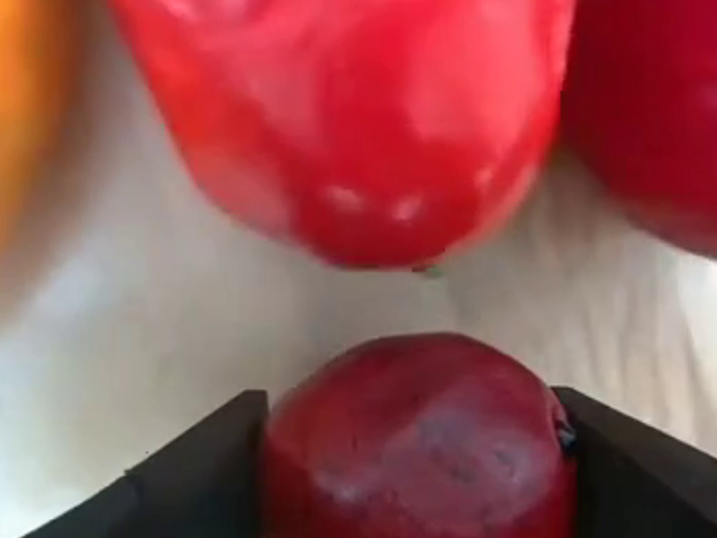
Operator: Need depth of the small dark red fruit at pixel (417, 493) from the camera.
a) 5.1 cm
b) 8.2 cm
Robot: b)
Operator: Need depth of the spot at (705, 242) from the camera.
a) 4.8 cm
b) 10.0 cm
Robot: b)
Operator: Need depth of the spot at (64, 141) from the camera.
a) 20.6 cm
b) 38.5 cm
c) 5.9 cm
d) 11.0 cm
Robot: d)
Operator: Need depth of the red pepper at pixel (347, 79) from the camera.
a) 3.3 cm
b) 7.2 cm
Robot: b)
Operator: Need depth of the spot at (71, 258) from the camera.
a) 28.8 cm
b) 11.1 cm
c) 17.9 cm
d) 6.9 cm
Robot: b)
Operator: Need depth of the spot at (479, 530) from the camera.
a) 8.2 cm
b) 1.4 cm
c) 2.5 cm
d) 4.5 cm
Robot: a)
Operator: is the spot at (69, 46) more distant from the lens than the spot at (128, 332)
a) Yes
b) No
Robot: b)
Operator: From the camera, how far is the spot at (705, 184)?
a) 13.0 cm
b) 18.3 cm
c) 6.6 cm
d) 9.3 cm
Robot: d)
